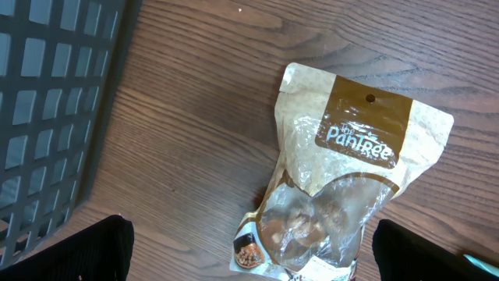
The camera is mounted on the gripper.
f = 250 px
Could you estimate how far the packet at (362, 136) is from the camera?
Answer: Approximately 0.211 metres
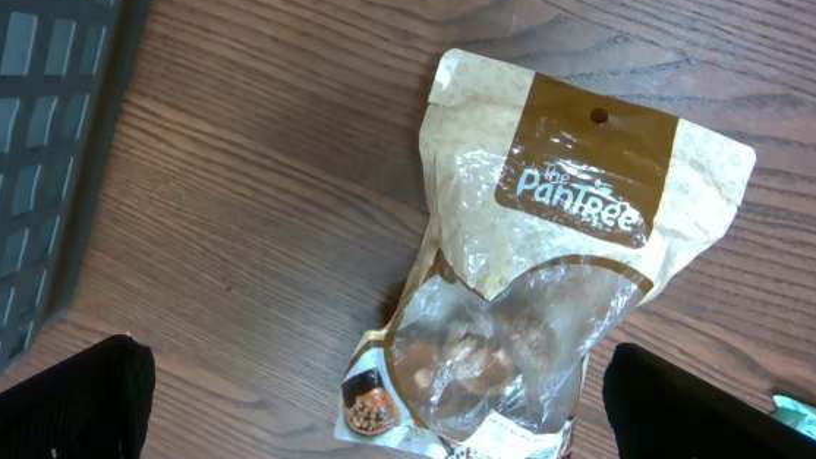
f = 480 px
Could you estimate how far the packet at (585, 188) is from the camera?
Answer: Approximately 0.211 metres
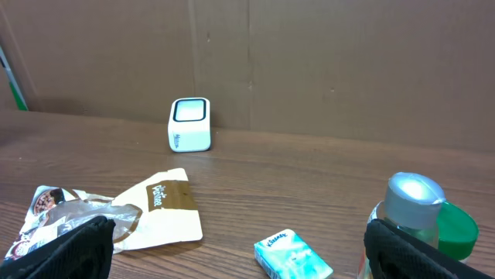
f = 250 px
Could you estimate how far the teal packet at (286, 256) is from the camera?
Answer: Approximately 0.269 metres
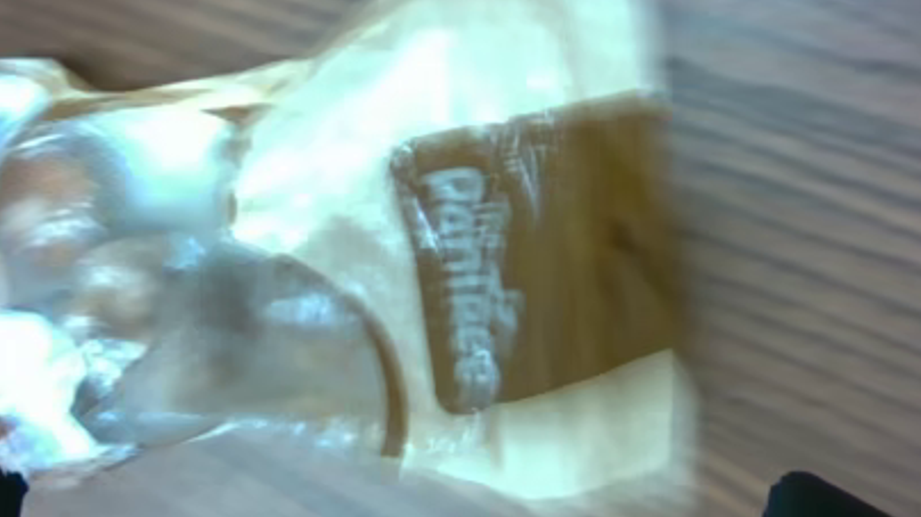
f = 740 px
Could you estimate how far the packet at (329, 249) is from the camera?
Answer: Approximately 0.188 metres
